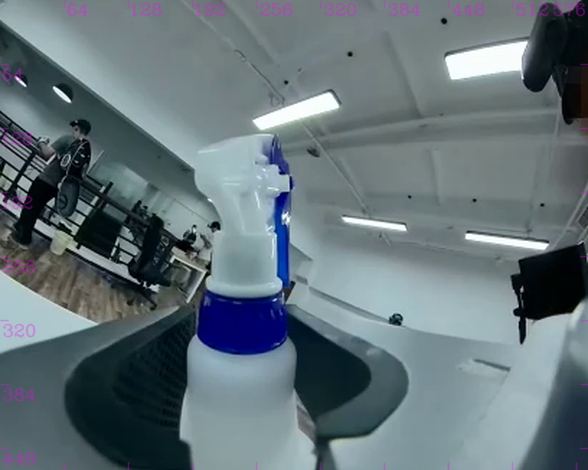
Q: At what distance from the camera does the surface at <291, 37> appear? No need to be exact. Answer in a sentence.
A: The distance between the lens and the surface at <291, 37> is 2.0 metres.
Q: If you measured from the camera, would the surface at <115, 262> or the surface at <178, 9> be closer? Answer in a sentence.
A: Comparing the surface at <115, 262> with the surface at <178, 9>, the nearer to the camera is the surface at <178, 9>.
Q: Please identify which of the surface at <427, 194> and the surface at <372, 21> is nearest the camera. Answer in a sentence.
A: Of the surface at <427, 194> and the surface at <372, 21>, nearest the camera position is the surface at <372, 21>.
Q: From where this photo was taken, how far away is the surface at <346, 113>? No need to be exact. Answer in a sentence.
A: From the lens, the surface at <346, 113> is about 2.8 metres away.
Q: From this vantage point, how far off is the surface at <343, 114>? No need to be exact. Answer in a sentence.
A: The distance between the lens and the surface at <343, 114> is 2.8 metres.
